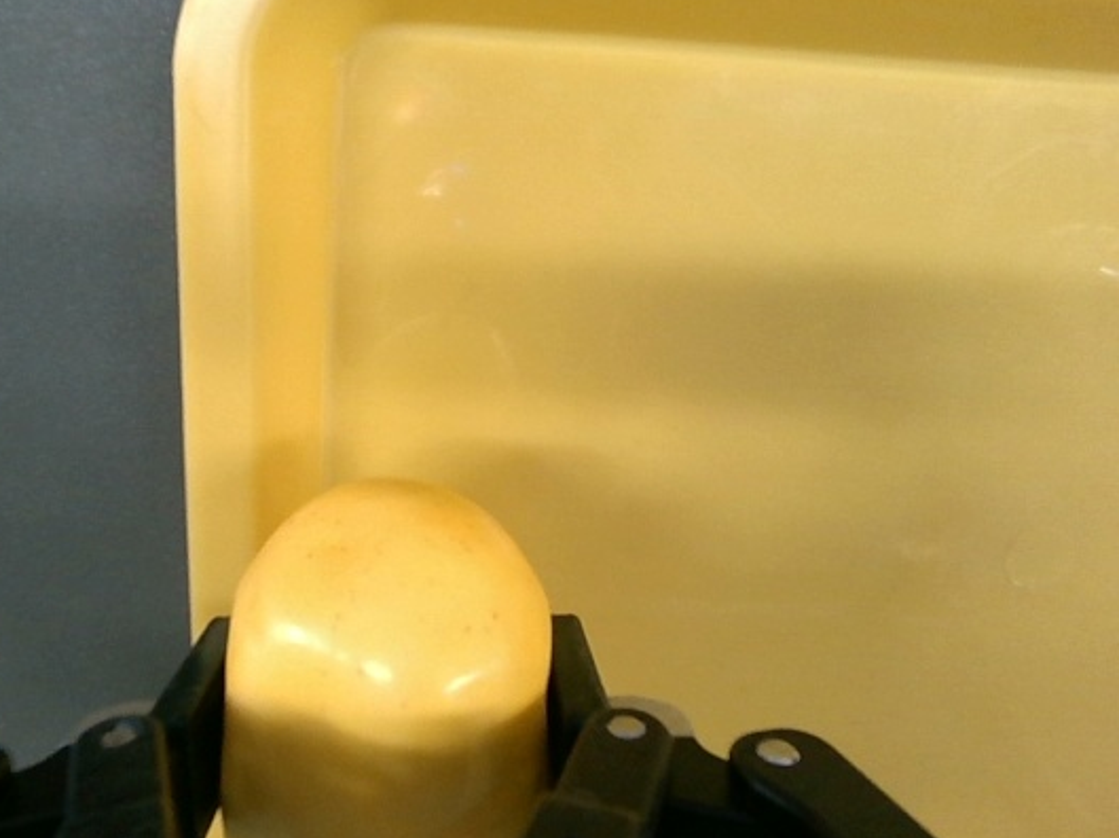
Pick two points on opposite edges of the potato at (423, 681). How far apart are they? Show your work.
True span ≈ 5.1 cm
Opposite edges: (227, 678), (548, 684)
Span in pixels = sqrt((548 - 227)^2 + (684 - 678)^2) = 321 px
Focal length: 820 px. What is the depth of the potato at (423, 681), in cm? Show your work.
Distance from the camera = focal length * true span / span in pixels = 820 * 5.1 / 321 = 13.0 cm
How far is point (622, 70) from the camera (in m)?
0.167
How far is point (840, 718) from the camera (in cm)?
21.1
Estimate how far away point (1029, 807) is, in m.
0.218
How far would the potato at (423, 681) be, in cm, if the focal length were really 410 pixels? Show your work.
Distance from the camera = focal length * true span / span in pixels = 410 * 5.1 / 321 = 6.5 cm
